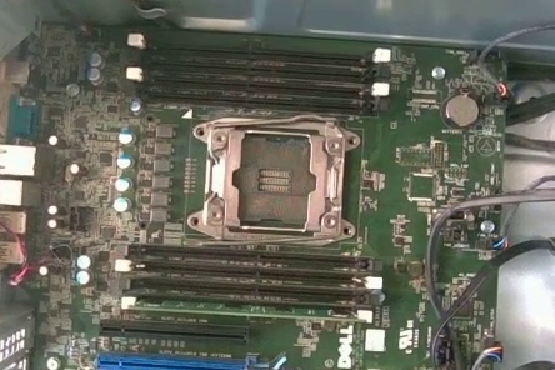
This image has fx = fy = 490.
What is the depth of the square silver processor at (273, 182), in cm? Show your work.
True size ~ 7.5 cm
Opposite edges: (273, 119), (273, 239)
Size in pixels = 239 - 119 = 120 px
Distance = focal length * true size / size in pixels = 490 * 7.5 / 120 = 30.6 cm
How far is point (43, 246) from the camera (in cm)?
30.5
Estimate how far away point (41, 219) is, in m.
0.31
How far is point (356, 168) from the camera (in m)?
0.31
